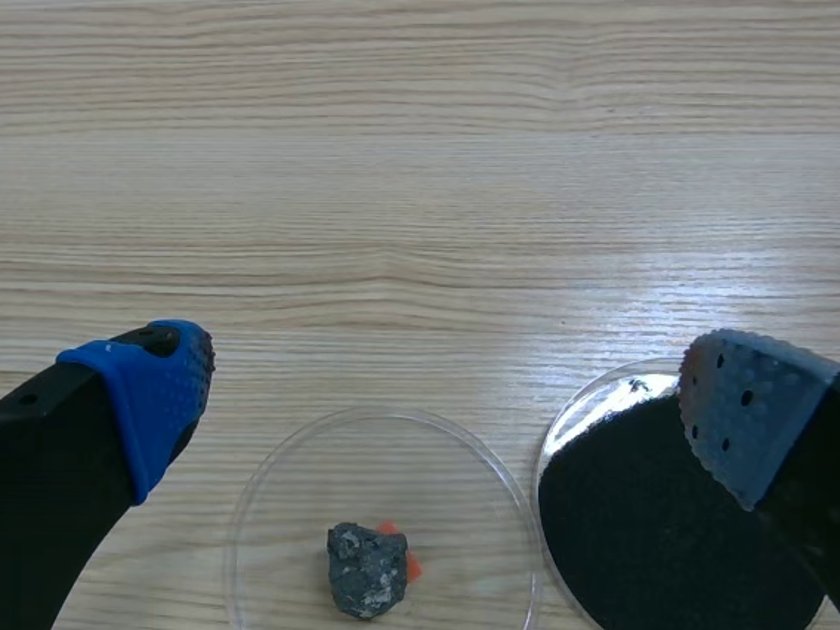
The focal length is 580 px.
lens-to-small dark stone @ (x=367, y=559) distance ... 16 centimeters
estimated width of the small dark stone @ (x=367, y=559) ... 2 centimeters
